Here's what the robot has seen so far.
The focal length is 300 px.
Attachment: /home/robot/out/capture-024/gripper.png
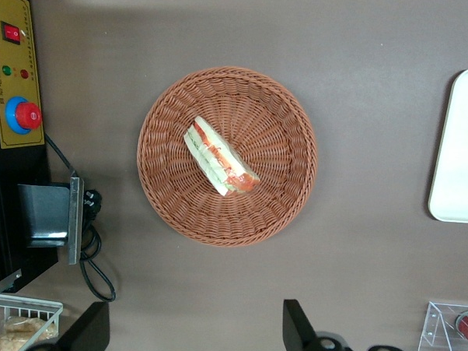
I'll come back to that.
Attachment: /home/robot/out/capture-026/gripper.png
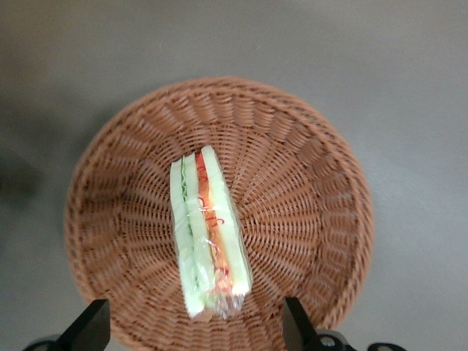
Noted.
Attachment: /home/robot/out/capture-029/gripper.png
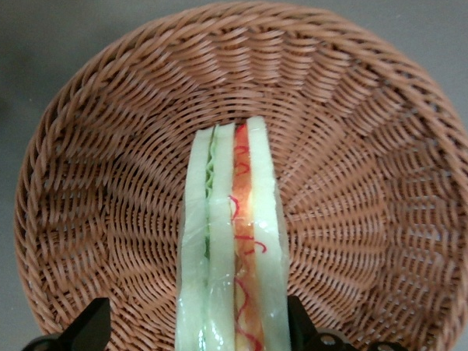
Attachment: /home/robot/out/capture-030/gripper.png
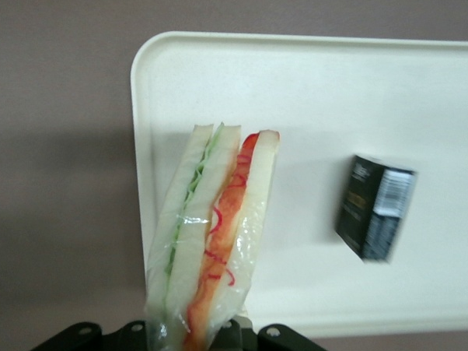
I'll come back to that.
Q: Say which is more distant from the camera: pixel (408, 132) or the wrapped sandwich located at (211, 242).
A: pixel (408, 132)
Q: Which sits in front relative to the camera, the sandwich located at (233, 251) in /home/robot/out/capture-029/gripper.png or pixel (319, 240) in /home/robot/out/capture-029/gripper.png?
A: the sandwich located at (233, 251) in /home/robot/out/capture-029/gripper.png
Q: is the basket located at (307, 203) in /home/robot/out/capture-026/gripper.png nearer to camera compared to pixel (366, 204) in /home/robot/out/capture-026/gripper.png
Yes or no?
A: no
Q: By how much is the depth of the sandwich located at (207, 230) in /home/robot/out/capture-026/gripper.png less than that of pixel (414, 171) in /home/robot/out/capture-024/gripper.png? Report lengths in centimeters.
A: 28.8cm
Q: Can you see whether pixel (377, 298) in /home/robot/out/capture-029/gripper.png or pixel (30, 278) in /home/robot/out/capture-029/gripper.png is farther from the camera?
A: pixel (377, 298) in /home/robot/out/capture-029/gripper.png
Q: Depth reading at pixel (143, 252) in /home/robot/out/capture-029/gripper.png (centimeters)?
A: 23.1cm
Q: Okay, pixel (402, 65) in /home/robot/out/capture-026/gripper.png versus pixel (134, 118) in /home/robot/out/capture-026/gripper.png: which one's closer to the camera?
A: pixel (134, 118) in /home/robot/out/capture-026/gripper.png
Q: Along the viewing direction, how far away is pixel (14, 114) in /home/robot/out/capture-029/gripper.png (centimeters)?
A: 23.5cm
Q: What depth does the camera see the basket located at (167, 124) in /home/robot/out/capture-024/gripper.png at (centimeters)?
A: 52.0cm
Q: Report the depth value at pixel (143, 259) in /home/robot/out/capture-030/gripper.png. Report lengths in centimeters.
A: 27.2cm
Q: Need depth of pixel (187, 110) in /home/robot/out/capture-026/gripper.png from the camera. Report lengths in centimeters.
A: 29.7cm
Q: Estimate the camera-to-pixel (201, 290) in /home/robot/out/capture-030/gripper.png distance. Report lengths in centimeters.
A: 10.9cm
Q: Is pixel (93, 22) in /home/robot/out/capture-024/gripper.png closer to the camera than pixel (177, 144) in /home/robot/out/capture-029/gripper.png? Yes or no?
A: no
